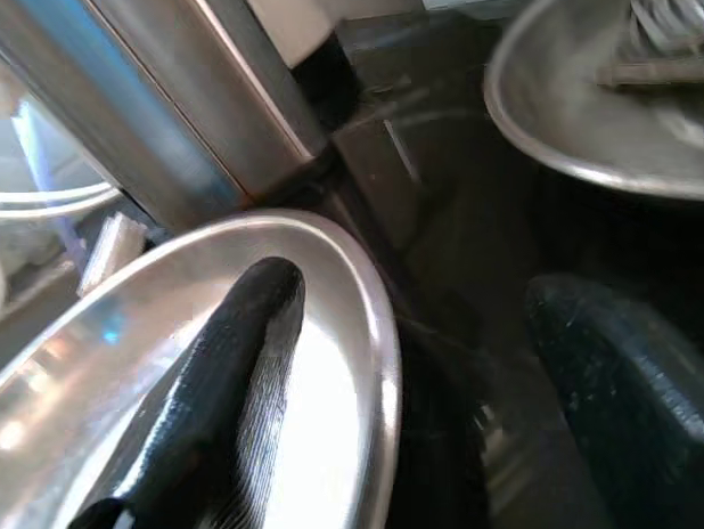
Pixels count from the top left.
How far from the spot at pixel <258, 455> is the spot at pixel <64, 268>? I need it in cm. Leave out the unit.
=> 36.2
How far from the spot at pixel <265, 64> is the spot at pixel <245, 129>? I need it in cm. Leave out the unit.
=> 3.4
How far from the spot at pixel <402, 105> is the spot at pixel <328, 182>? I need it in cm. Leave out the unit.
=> 6.5
